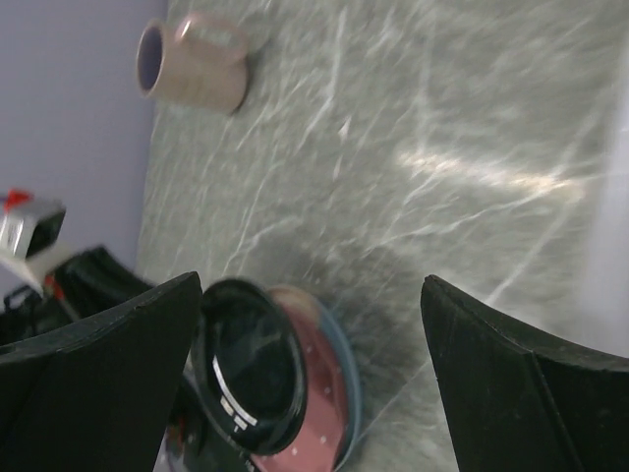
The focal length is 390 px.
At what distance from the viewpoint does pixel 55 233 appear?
1.110 feet

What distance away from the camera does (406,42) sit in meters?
0.340

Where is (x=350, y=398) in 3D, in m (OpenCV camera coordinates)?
(0.027, 0.157, 0.366)

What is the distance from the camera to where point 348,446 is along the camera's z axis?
0.366 m

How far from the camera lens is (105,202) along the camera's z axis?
2.466 feet

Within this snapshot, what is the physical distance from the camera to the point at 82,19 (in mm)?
652

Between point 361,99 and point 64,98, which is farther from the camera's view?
point 64,98

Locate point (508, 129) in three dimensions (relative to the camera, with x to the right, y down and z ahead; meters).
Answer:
(0.136, -0.076, 0.280)

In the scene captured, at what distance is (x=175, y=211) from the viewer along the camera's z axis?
2.195 feet

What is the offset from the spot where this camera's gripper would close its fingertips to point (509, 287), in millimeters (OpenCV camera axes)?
(142, 21, 130)

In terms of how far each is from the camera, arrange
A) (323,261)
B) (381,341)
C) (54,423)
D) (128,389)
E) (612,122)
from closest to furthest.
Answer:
(54,423) < (128,389) < (612,122) < (381,341) < (323,261)

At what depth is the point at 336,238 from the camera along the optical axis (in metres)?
0.400

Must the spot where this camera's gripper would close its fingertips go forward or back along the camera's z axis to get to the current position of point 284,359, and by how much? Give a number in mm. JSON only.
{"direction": "forward", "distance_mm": 164}

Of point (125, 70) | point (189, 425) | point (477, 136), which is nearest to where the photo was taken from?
point (477, 136)

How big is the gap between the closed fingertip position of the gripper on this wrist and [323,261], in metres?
0.264

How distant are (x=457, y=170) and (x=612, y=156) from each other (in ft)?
0.333

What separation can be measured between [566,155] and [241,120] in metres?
0.397

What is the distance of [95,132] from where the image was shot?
27.87 inches

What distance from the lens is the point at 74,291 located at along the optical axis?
0.329 metres

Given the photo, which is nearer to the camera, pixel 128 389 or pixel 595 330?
pixel 128 389

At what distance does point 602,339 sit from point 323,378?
227mm

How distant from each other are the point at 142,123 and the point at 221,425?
2.056 feet

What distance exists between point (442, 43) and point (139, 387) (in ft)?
1.075

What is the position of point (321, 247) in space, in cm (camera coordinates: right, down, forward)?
(0.0, 1.4, 41.5)

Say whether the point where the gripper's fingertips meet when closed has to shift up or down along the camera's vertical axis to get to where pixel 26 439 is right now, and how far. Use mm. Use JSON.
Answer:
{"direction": "down", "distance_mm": 17}

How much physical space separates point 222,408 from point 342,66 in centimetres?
35.2

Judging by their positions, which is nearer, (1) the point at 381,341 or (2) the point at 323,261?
(1) the point at 381,341
